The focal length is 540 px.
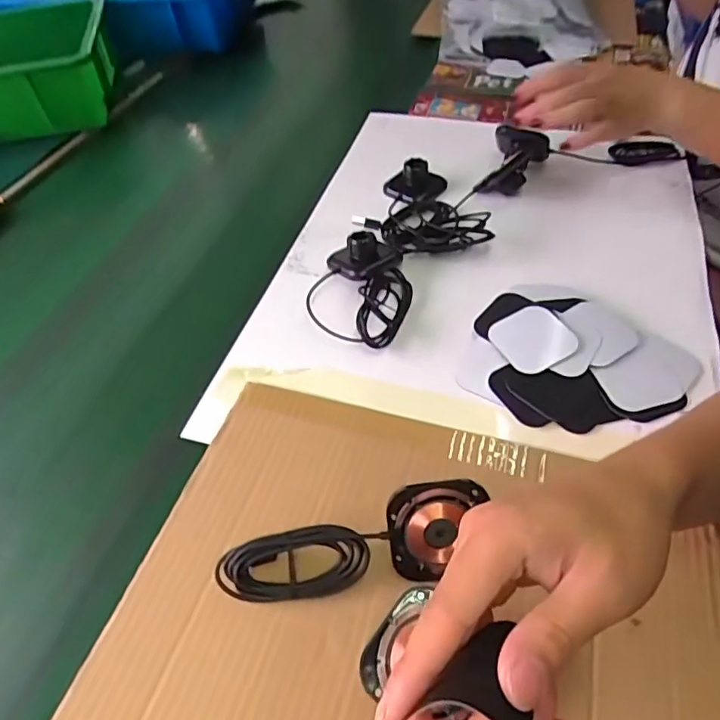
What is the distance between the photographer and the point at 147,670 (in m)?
0.300

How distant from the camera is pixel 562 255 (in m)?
0.534

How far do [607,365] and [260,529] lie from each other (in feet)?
0.923

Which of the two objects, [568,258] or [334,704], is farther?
[568,258]

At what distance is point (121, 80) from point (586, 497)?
933 mm

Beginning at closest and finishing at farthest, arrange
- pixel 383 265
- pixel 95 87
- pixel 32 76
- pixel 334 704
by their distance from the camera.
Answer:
pixel 334 704 → pixel 383 265 → pixel 32 76 → pixel 95 87

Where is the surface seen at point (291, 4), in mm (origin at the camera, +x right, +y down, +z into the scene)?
(-141, -731, 1117)

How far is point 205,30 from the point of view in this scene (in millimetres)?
868

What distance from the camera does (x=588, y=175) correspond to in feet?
1.959

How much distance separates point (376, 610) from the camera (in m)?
0.312

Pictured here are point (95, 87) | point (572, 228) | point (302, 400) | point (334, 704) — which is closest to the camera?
point (334, 704)

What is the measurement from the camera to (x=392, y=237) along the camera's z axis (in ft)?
1.745

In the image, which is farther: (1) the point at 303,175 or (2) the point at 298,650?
(1) the point at 303,175

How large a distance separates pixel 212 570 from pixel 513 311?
0.298 meters

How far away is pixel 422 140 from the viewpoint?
29.70 inches

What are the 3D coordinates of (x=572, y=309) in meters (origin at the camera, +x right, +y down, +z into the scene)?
(0.174, -0.041, 0.445)

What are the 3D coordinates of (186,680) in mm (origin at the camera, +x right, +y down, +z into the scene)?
(-95, 175, 298)

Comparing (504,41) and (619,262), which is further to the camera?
(504,41)

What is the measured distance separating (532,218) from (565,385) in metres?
0.230

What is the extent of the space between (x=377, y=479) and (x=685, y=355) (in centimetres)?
26.5

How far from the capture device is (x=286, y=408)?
16.04 inches

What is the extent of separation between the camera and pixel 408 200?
1.920ft

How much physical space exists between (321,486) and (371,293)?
0.208m
